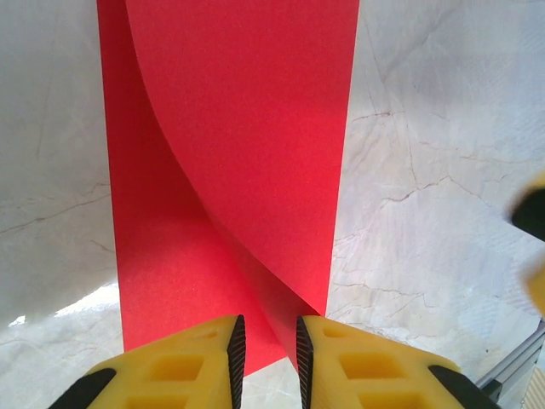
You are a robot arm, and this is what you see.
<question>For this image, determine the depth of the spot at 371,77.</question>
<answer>5.9 in</answer>
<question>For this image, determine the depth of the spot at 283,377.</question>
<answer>6.7 in</answer>
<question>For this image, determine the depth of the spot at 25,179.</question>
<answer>3.3 in</answer>
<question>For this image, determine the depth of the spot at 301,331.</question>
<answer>3.2 in</answer>
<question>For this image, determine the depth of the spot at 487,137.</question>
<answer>9.4 in</answer>
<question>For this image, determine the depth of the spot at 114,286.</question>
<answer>4.2 in</answer>
